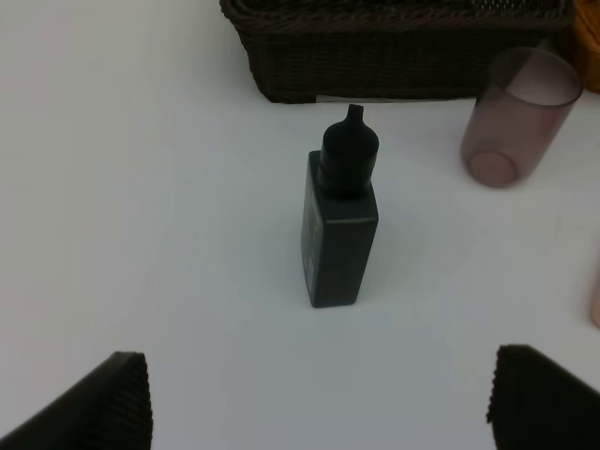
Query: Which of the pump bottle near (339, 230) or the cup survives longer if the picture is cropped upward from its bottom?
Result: the cup
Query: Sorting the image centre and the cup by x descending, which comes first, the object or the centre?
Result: the object
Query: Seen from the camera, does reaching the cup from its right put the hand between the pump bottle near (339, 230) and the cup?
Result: no
